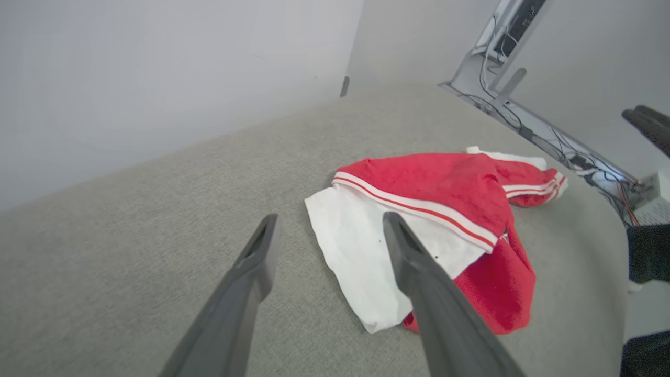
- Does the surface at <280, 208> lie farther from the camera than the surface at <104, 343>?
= yes
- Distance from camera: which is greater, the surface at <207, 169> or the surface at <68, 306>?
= surface at <207, 169>
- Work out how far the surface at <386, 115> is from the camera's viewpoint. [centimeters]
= 43.5
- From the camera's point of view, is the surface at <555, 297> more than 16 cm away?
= yes
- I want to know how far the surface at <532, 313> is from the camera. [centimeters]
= 25.9
